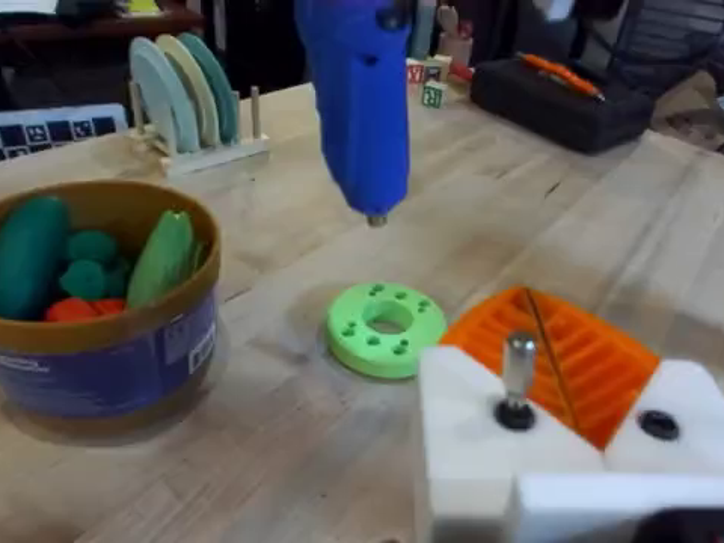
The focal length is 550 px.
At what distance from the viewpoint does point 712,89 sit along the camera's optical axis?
135.1 centimetres

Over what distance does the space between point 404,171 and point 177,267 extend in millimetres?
141

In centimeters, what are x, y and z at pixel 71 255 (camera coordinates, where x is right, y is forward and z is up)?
(-17.5, 34.4, 0.9)

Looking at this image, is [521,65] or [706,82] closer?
[521,65]

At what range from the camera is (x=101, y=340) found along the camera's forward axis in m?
0.267

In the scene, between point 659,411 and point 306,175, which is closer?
point 659,411

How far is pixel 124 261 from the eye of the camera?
0.370 meters

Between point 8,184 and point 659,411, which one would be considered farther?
point 8,184

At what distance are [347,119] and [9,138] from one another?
4.850ft

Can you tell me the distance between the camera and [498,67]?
0.830 m

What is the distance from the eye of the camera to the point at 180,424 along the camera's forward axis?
1.103 ft

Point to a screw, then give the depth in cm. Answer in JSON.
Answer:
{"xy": [516, 376], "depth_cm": 11.7}

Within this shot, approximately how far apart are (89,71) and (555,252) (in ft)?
5.067

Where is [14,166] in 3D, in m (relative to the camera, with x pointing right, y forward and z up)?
(-0.343, 0.567, 0.104)

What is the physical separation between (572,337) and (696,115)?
1494 millimetres

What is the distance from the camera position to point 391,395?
367mm

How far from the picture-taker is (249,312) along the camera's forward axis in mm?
423

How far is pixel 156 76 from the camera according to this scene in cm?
54.3
